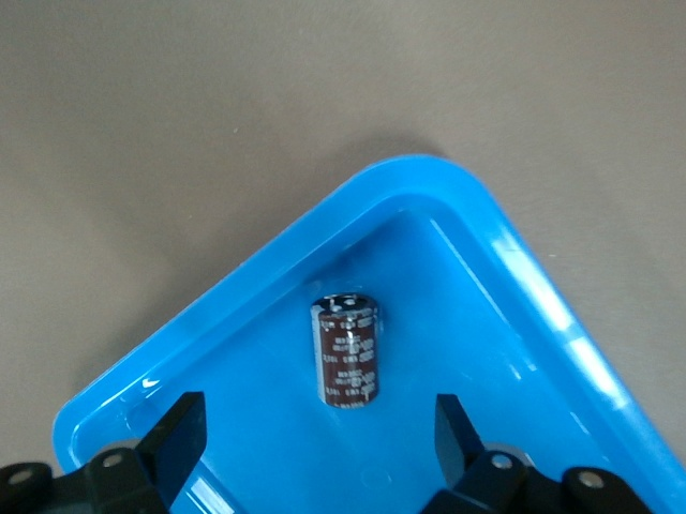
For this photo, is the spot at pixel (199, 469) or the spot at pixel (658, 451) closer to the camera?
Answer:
the spot at pixel (658, 451)
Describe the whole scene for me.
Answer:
A shiny blue tray with rounded corners rests on a plain greyish-beige surface. Inside it is a small dark brown cylinder with pale printing, which looks like an electrolytic capacitor. Two black gripper fingers reach in from the bottom edge of the view, one on the left and one on the right.
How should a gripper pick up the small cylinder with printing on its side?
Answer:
Close the fingers gently on opposite sides of its body and lift it straight up, without squeezing hard.
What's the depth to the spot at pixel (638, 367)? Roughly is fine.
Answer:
about 19 cm
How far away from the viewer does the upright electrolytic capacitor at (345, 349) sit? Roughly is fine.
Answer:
about 18 cm
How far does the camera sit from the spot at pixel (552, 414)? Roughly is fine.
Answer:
about 20 cm
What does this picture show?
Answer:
It shows a robot gripper's view of a small brown capacitor-like cylinder in a glossy blue tray.
